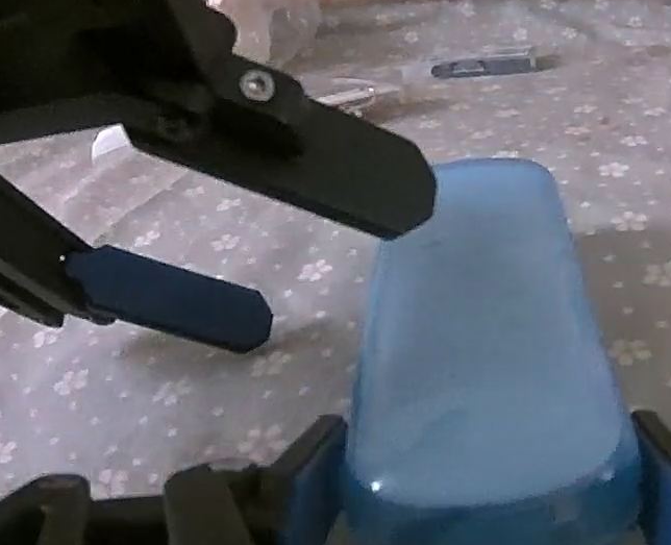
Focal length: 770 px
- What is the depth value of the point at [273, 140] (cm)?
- 11.8 centimetres, roughly.
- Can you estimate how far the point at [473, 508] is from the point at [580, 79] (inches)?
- Around 14.9 inches, point to point.
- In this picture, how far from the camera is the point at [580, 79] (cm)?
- Estimated at 43.0 centimetres.
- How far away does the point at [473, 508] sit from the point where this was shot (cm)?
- It's 10.5 centimetres away.
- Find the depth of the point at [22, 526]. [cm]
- That's 8.3 centimetres.
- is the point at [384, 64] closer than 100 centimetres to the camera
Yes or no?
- Yes
